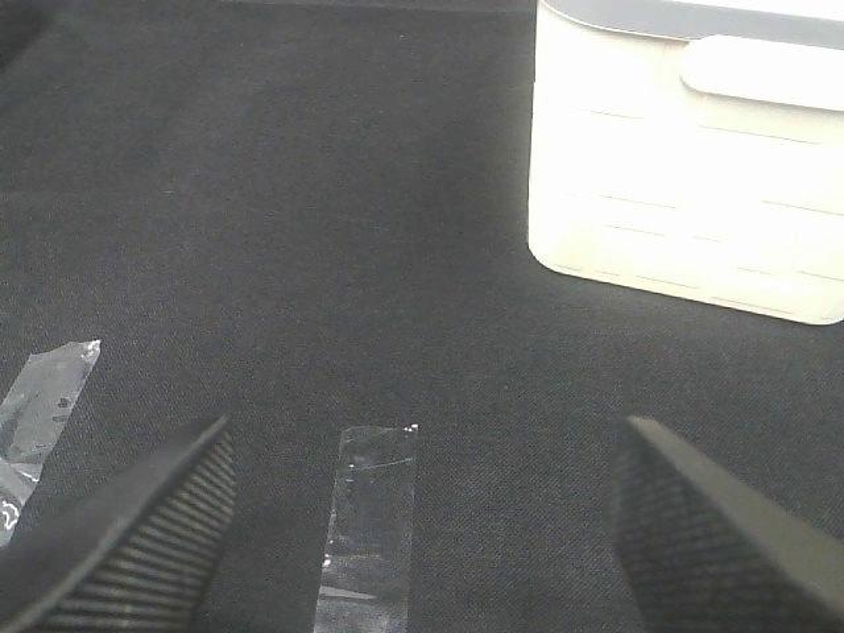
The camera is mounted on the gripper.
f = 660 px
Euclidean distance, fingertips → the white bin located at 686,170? The fingertips are 11.6 in from the white bin located at 686,170.
